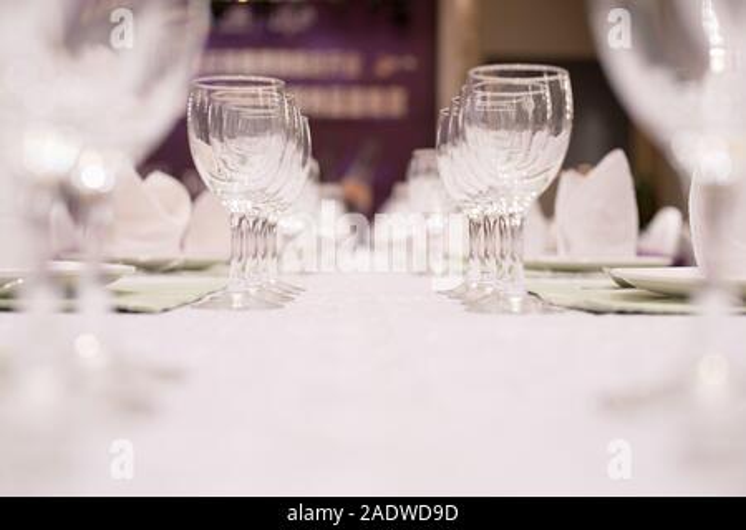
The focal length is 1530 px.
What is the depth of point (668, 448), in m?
0.677
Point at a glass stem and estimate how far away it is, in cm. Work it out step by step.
Position in the image: (516, 255)
Edges: (516, 212), (516, 297)
Size in the image = 297 - 212 = 85 px
True size: about 6.0 cm
Distance from the camera = focal length * true size / size in the image = 1530 * 6.0 / 85 = 108.0 cm
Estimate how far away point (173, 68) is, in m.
0.878
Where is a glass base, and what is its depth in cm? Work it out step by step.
Position in the image: (237, 302)
Edges: (193, 305), (280, 303)
Size in the image = sqrt((280 - 193)^2 + (305 - 303)^2) = 87 px
True size: about 6.1 cm
Distance from the camera = focal length * true size / size in the image = 1530 * 6.1 / 87 = 107.3 cm
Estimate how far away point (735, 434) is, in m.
0.683
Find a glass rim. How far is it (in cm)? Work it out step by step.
Position in the image: (519, 67)
Edges: (468, 73), (567, 72)
Size in the image = sqrt((567 - 468)^2 + (73 - 72)^2) = 99 px
True size: about 6.9 cm
Distance from the camera = focal length * true size / size in the image = 1530 * 6.9 / 99 = 106.6 cm
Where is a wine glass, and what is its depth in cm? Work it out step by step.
Position in the image: (516, 158)
Edges: (509, 310), (519, 65)
Size in the image = sqrt((519 - 509)^2 + (310 - 65)^2) = 245 px
True size: about 16.9 cm
Distance from the camera = focal length * true size / size in the image = 1530 * 16.9 / 245 = 105.5 cm
